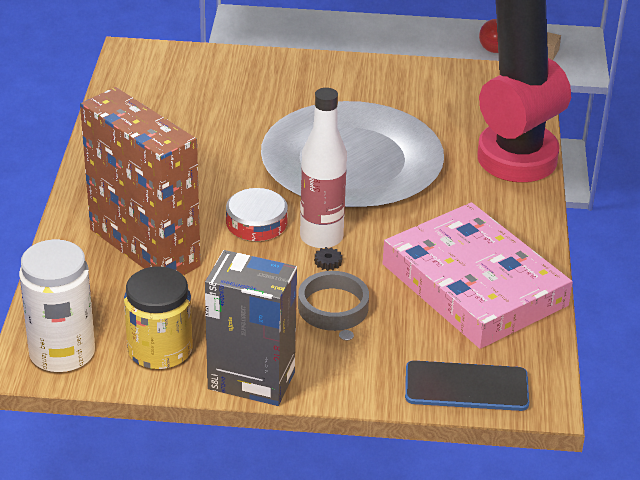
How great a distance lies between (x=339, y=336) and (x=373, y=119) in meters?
0.489

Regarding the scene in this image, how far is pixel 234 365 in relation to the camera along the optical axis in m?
1.867

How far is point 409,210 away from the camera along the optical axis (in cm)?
220.3

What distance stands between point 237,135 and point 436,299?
1.574 feet

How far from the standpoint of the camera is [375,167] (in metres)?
2.276

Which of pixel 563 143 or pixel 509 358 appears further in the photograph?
pixel 563 143

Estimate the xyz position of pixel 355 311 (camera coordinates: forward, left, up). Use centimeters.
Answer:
(199.2, -4.5, -9.1)

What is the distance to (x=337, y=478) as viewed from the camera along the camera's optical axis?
2942 millimetres

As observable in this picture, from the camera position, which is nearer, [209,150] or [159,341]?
[159,341]

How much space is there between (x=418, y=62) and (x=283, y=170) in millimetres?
386

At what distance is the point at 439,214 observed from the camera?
7.209ft

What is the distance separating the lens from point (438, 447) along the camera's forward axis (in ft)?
9.883

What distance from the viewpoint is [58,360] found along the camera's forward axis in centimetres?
190.4

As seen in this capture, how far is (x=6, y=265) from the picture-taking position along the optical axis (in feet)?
11.191

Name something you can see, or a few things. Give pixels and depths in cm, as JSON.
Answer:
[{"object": "bottle", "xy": [323, 176], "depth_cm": 205.6}, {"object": "box", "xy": [250, 327], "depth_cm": 182.2}]

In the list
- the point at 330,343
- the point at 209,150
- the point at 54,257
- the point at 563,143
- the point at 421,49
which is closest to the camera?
the point at 54,257

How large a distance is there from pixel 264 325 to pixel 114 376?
0.228 meters

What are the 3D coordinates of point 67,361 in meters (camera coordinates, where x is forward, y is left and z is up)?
(1.908, 0.309, -0.149)
